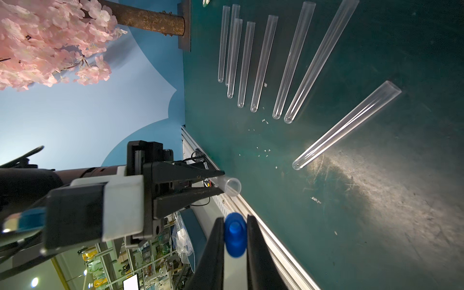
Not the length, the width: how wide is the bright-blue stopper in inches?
0.5in
